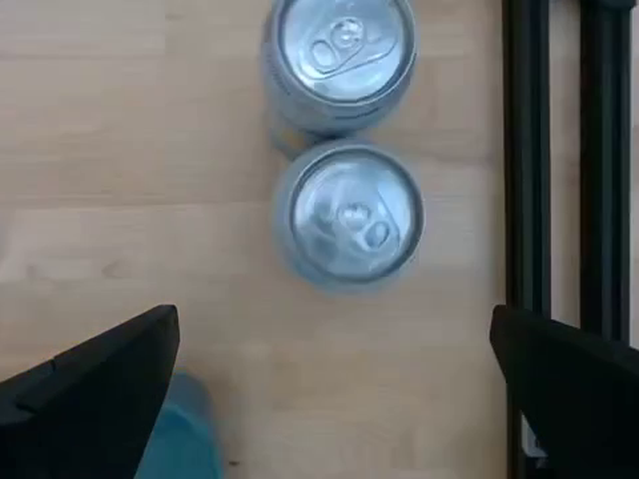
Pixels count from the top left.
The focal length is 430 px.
<question>Report the depth value at the surface at (625, 445).</question>
<answer>7 cm</answer>
<question>Report the depth value at the surface at (431, 159).</question>
<answer>29 cm</answer>
<question>Report the depth value at the surface at (462, 135).</question>
<answer>30 cm</answer>
<question>Report the depth value at the surface at (610, 193).</question>
<answer>30 cm</answer>
